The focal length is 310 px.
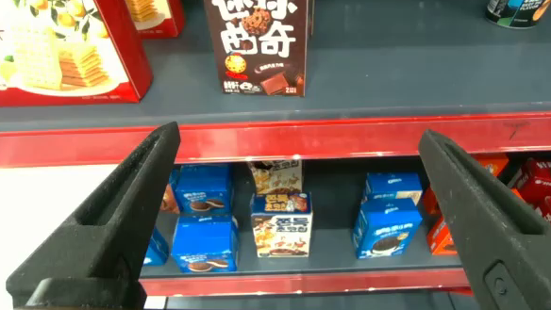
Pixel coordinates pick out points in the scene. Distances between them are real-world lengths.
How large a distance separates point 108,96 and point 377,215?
0.454 metres

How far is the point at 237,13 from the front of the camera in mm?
267

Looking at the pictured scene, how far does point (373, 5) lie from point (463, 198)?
0.454 meters

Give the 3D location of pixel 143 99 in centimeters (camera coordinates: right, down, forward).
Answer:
(-14.0, -5.9, 32.8)

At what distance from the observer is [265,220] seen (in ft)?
1.734

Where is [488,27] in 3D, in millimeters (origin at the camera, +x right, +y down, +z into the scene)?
(292, -175, 420)

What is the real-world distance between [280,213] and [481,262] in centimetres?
44.4

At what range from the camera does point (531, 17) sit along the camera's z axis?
0.403 m

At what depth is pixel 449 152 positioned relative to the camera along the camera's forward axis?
10.7 cm

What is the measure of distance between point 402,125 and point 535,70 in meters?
0.193

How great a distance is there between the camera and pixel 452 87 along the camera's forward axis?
33.5 cm

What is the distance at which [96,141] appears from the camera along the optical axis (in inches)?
11.86

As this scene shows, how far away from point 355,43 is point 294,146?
0.602 feet

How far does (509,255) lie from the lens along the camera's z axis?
75 mm

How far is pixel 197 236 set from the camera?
561mm

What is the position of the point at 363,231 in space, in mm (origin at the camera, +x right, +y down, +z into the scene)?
(161, 140, 567)

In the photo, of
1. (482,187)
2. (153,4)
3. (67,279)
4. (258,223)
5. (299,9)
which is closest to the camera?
(67,279)

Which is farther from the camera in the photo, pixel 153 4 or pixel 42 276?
pixel 153 4

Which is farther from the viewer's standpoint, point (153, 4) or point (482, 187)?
point (153, 4)

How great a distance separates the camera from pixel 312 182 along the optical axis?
0.730 m

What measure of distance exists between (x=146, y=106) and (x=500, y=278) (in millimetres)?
320

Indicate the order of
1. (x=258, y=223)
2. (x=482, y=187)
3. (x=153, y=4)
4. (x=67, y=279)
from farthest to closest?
(x=258, y=223), (x=153, y=4), (x=482, y=187), (x=67, y=279)

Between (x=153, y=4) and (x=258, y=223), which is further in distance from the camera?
(x=258, y=223)
